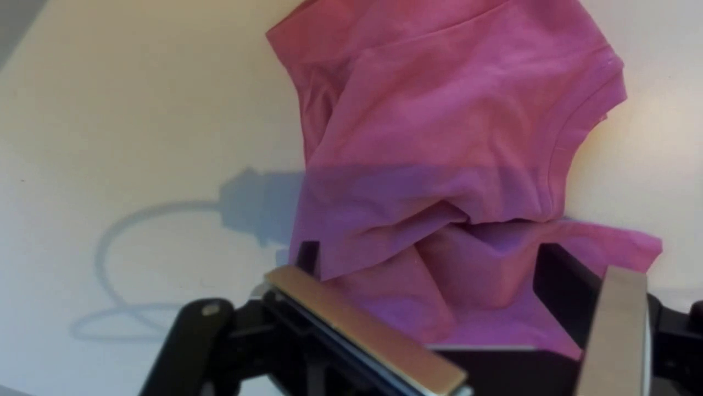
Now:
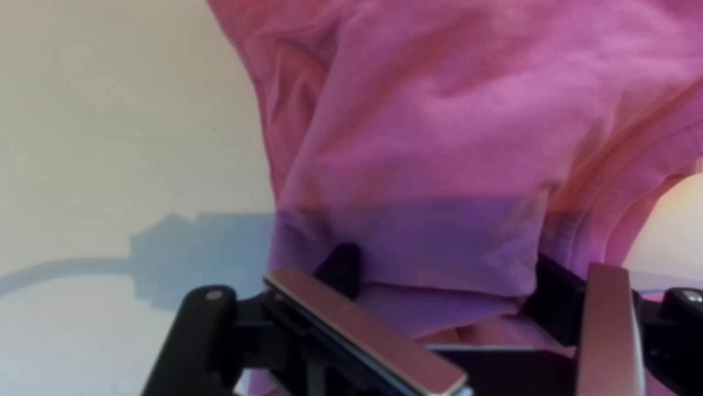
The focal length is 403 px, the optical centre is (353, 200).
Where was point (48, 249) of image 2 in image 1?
[169, 194]
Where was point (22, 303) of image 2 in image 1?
[152, 228]
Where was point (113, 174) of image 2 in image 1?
[209, 148]
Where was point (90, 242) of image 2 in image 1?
[195, 190]
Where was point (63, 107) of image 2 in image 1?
[180, 108]
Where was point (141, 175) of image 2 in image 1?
[227, 149]
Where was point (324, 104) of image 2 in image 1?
[340, 107]
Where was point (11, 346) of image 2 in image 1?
[145, 255]
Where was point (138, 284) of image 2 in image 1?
[224, 216]
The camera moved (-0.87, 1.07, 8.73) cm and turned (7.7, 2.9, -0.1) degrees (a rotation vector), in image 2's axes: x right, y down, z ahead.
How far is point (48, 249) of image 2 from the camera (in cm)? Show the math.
In image 1: (169, 194)
Lens distortion: small
Without the rotation = (169, 194) rotated by (-7.7, -2.9, 0.1) degrees = (142, 249)
Shift in x = 142 - 48 = 94 px
Pixels from centre = 142 - 353 = -211 px
Depth = (focal length * move right - pixels from centre * move ahead) / shift = (403 * (-0.87) - (-211) * 8.73) / 94 = (-350.61 - (-1842.03)) / 94 = 1491.42 / 94 = 15.9 cm
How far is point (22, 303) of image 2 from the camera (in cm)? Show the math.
In image 1: (152, 228)
Lens distortion: small
Without the rotation = (152, 228) rotated by (-7.7, -2.9, 0.1) degrees = (122, 284)
Shift in x = 122 - 22 = 100 px
Pixels from centre = 122 - 353 = -231 px
Depth = (focal length * move right - pixels from centre * move ahead) / shift = (403 * (-0.87) - (-231) * 8.73) / 100 = (-350.61 - (-2016.63)) / 100 = 1666.02 / 100 = 16.7 cm
